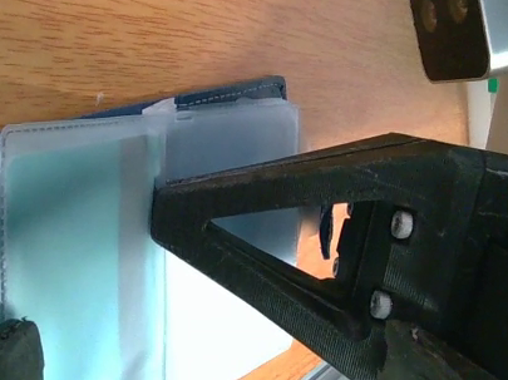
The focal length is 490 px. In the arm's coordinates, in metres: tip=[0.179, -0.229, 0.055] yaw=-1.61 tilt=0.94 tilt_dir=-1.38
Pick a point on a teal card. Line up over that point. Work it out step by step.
Teal card: at (67, 256)
Where the gripper would land: (85, 290)
Gap right in the image: about -0.004 m
Gap up in the image: about 0.010 m
Image right, in the arm's axes = (cos(yaw), sin(yaw)) = (cos(-1.61), sin(-1.61)) = (-0.039, -0.999)
Image up, in the arm's axes = (-sin(yaw), cos(yaw)) = (0.999, -0.039)
Move = gap right * image right + gap up * image up = -0.004 * (-0.039, -0.999) + 0.010 * (0.999, -0.039) = (0.010, 0.004) m
Goal = tip + move = (0.179, -0.229) + (0.010, 0.004) = (0.189, -0.225) m
Distance to move = sqrt(0.010^2 + 0.004^2) = 0.011 m
Lined up already (within 0.02 m)? 0.011 < 0.02, so yes
